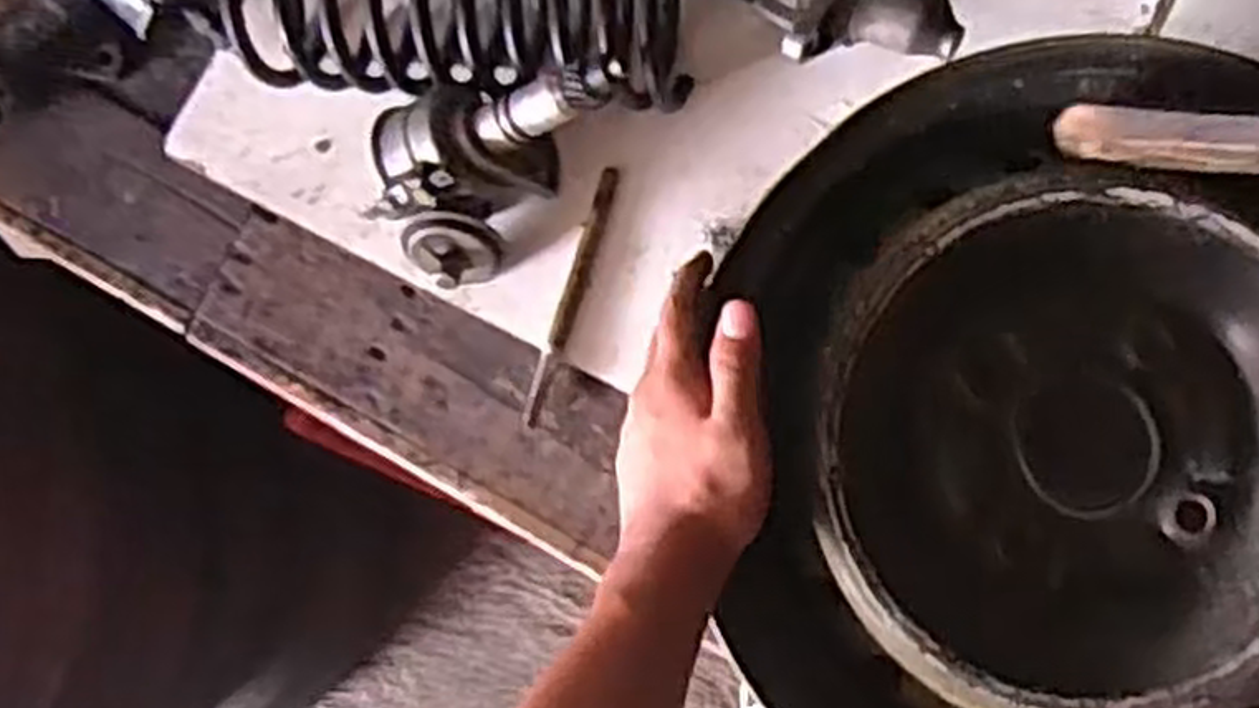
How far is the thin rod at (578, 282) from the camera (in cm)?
75.4
